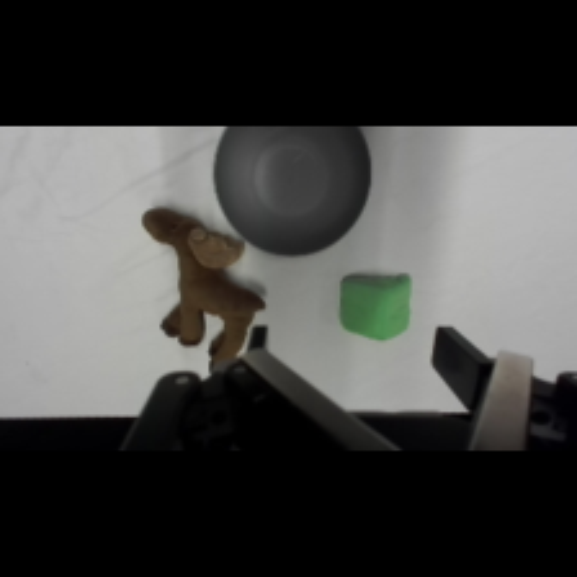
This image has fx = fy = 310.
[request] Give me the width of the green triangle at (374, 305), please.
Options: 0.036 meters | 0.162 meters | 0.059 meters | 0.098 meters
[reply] 0.098 meters
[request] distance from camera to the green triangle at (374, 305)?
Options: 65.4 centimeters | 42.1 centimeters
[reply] 42.1 centimeters
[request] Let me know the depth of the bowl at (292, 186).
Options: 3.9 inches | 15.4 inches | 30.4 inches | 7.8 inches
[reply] 15.4 inches
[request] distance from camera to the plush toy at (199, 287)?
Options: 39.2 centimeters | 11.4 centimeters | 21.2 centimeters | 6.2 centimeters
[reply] 39.2 centimeters
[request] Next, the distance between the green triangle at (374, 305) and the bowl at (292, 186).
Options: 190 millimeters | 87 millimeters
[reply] 190 millimeters
